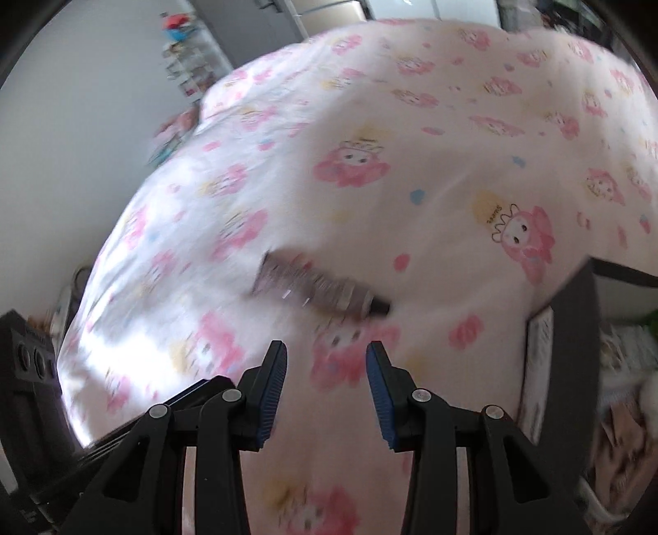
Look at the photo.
Comparing how far the surface at (x=447, y=224) and the surface at (x=146, y=250) are from the camera, the nearer is the surface at (x=447, y=224).
Along the camera's viewing axis, the surface at (x=509, y=137) is 24 cm out.
The Euclidean distance from the surface at (x=500, y=404) to the surface at (x=204, y=389) measures 21 cm.
